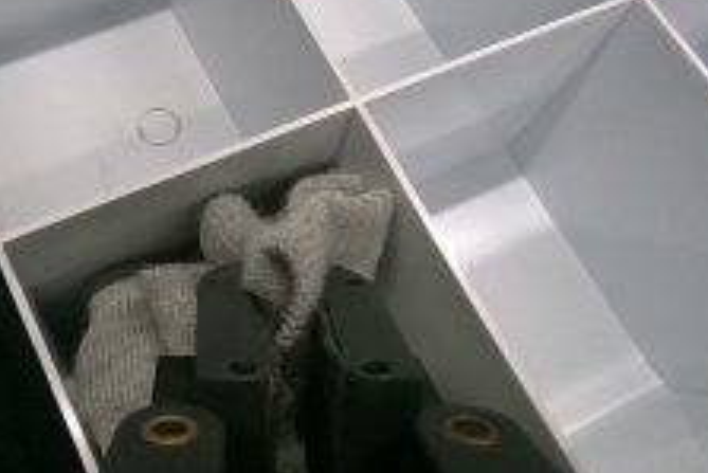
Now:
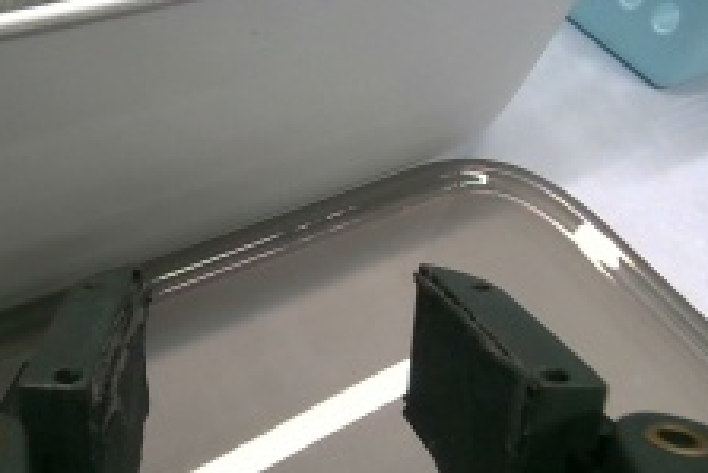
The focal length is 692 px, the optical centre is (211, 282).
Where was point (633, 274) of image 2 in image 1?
out of view
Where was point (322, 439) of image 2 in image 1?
out of view
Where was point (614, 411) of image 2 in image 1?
on the gripper
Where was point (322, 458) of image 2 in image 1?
out of view
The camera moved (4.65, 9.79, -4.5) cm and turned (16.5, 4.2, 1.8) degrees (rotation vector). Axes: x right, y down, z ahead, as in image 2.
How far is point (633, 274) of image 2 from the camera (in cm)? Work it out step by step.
Same point in image 1: out of view, so can't triangulate
Estimated depth ≈ 18.5 cm
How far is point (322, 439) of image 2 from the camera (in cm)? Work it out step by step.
Same point in image 1: out of view, so can't triangulate
Estimated depth ≈ 14.7 cm
